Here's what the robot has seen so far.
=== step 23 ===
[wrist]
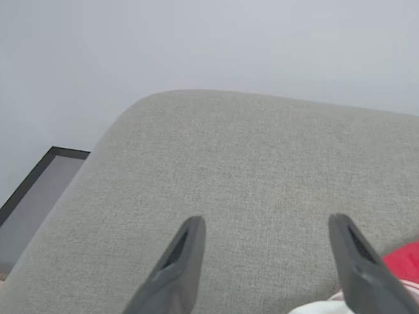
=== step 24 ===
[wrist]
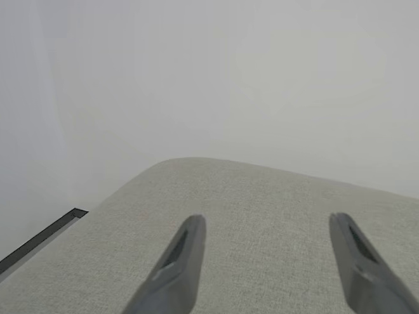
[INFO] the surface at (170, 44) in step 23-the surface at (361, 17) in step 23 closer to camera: The surface at (361, 17) in step 23
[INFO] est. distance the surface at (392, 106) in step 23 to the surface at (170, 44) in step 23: 394mm
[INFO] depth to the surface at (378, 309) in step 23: 60mm
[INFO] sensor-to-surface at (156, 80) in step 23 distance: 611mm
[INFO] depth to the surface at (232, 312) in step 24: 240mm
